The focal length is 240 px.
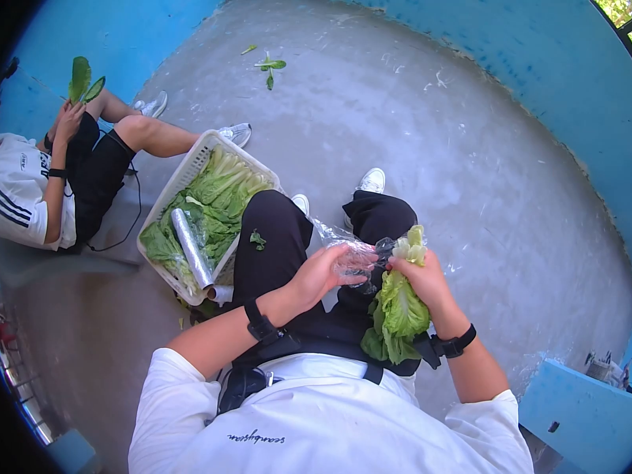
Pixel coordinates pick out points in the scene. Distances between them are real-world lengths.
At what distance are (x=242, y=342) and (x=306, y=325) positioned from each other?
16.3cm

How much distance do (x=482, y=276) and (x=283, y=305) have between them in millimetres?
1104

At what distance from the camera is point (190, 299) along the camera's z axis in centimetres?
73.3

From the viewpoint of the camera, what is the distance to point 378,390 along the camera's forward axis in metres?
0.318

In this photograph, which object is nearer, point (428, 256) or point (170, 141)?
point (428, 256)

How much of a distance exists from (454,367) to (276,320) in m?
0.306

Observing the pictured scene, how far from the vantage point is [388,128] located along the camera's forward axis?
1.029 meters

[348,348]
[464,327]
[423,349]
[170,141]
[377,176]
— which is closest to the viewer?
[464,327]

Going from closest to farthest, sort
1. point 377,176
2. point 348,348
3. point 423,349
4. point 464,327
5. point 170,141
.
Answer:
point 464,327 → point 423,349 → point 348,348 → point 170,141 → point 377,176

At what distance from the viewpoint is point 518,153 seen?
41.43 inches

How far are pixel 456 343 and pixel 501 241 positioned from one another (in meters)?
1.048

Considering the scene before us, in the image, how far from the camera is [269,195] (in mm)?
518

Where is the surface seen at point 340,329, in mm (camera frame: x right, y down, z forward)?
(47, 185, 462)

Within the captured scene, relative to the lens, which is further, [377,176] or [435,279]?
[377,176]

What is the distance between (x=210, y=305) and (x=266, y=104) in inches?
37.39

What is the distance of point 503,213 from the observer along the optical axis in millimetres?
1038

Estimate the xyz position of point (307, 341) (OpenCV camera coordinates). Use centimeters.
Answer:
(-2.0, 20.0, 43.9)

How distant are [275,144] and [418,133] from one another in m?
0.690

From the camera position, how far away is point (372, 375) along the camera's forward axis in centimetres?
37.3

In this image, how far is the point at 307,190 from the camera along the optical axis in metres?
1.057

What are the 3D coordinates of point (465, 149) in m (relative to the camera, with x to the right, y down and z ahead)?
(0.776, -0.457, 1.049)

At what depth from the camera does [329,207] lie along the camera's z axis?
105.0cm
